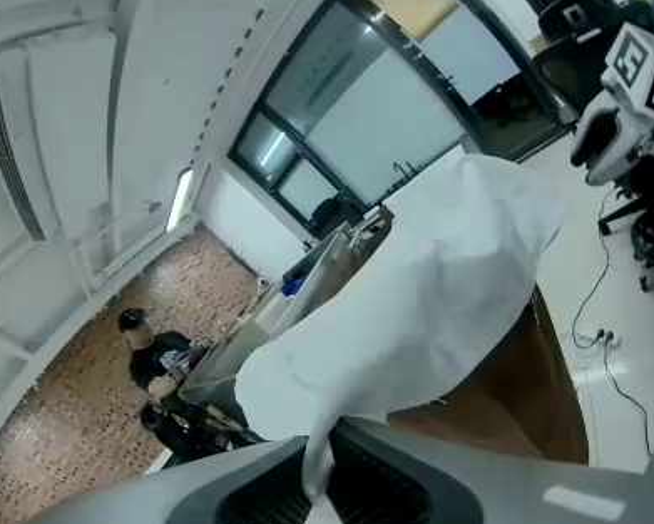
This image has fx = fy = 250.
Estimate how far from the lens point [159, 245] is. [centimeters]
353.7 centimeters
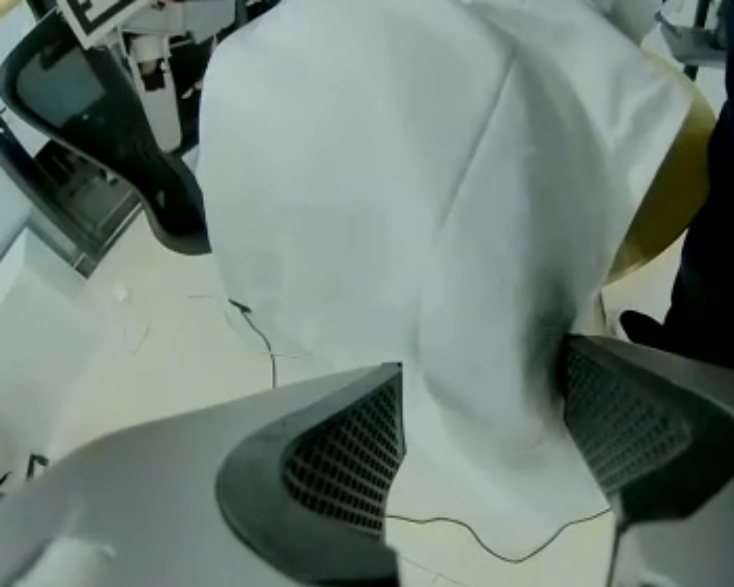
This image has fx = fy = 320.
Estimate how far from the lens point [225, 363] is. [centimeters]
125.1 centimeters
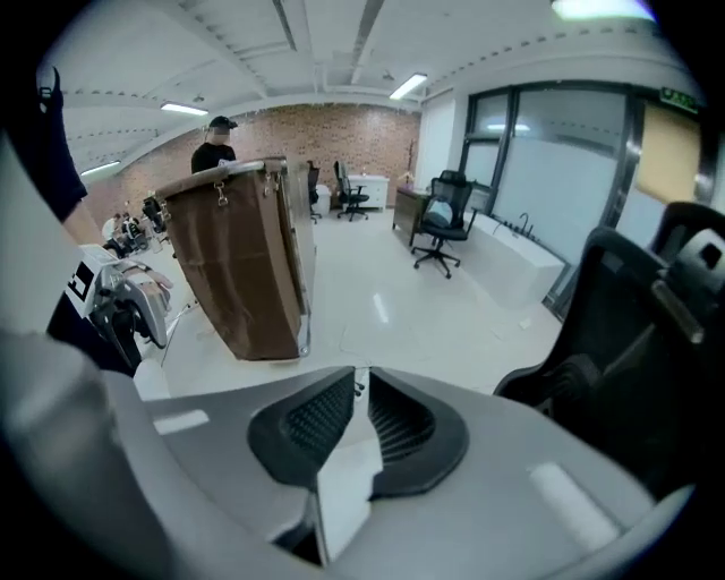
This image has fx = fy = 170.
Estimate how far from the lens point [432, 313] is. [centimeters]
139.6 centimeters
